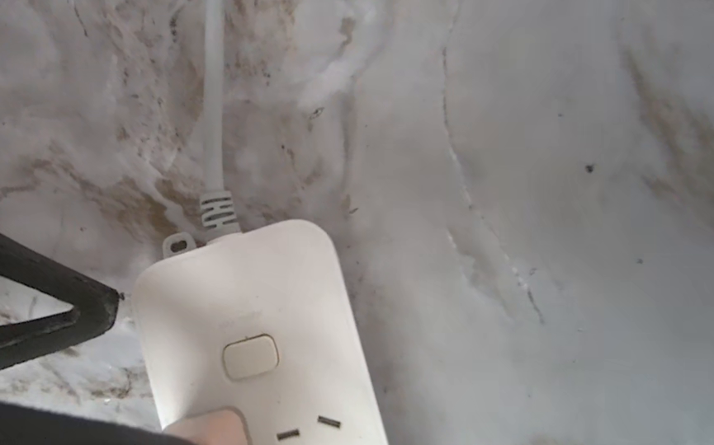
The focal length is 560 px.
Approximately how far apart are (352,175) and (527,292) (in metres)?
0.074

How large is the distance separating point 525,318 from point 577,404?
3.3 centimetres

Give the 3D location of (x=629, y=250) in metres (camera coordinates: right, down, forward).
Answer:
(0.092, 0.011, 0.225)

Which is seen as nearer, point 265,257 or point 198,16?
point 265,257

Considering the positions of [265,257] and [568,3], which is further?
[568,3]

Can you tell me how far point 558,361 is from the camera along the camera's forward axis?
0.714 feet

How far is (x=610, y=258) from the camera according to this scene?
0.734 ft

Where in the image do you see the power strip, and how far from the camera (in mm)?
(258, 284), 182 mm

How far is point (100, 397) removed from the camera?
199 mm

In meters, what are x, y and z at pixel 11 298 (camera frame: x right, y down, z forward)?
(-0.141, 0.028, 0.200)

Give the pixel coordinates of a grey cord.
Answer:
(215,21)

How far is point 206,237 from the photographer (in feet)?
0.688

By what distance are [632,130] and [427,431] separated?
123 mm

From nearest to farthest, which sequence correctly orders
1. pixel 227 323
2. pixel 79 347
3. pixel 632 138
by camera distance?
1. pixel 227 323
2. pixel 79 347
3. pixel 632 138

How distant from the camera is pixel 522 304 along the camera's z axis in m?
0.219

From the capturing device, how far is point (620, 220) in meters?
0.226

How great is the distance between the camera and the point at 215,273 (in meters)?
0.181

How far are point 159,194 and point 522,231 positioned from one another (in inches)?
5.35

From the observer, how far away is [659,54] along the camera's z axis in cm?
23.3
